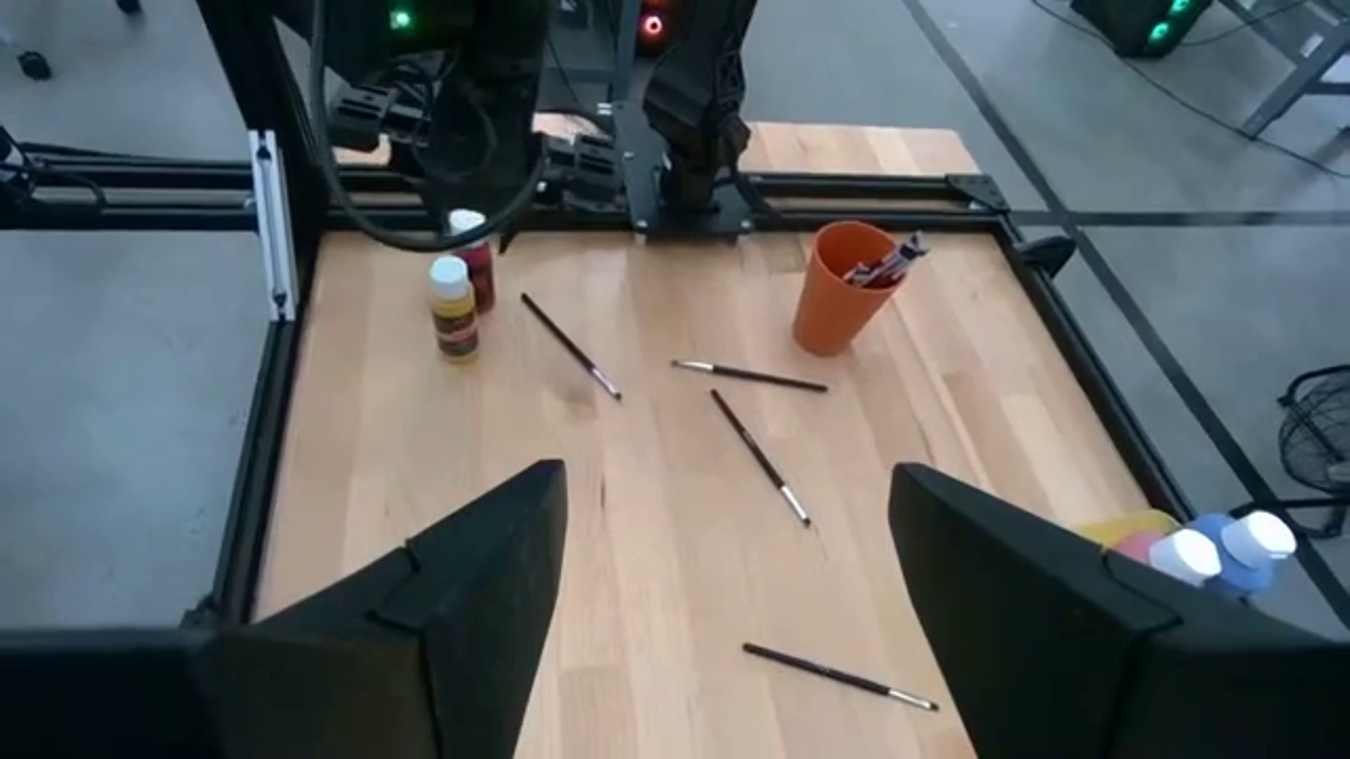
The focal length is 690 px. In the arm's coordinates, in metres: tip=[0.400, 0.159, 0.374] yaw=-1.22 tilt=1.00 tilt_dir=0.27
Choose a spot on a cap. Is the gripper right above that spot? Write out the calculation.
Cap: pixel (1184, 555)
Spot straight below the gripper: below the image
Gap right in the image ≈ 0.310 m
Gap up in the image ≈ 0.096 m
Image right, in the arm's axes = (cos(yaw), sin(yaw)) = (cos(-1.22), sin(-1.22)) = (0.344, -0.939)
Image up, in the arm's axes = (-sin(yaw), cos(yaw)) = (0.939, 0.344)
Move = gap right · image right + gap up · image up = 0.310 · (0.344, -0.939) + 0.096 · (0.939, 0.344) = (0.197, -0.258) m
New position = tip + move = (0.400, 0.159) + (0.197, -0.258) = (0.597, -0.099) m
Distance to move = √(0.197² + (-0.258)²) = 0.325 m
Lined up (within 0.02 m)? 0.325 ≥ 0.02, so no
